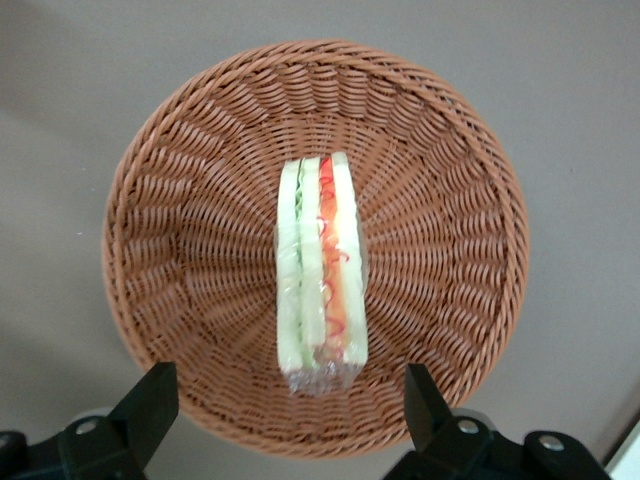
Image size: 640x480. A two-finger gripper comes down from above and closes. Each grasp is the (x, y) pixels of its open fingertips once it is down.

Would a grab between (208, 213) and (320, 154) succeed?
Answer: No

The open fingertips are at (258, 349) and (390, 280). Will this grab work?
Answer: Yes

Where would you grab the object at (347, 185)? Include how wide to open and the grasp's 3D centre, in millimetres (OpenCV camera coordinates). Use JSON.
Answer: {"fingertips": [[253, 315], [391, 309]], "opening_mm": 80, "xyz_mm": [0, 39, 225]}

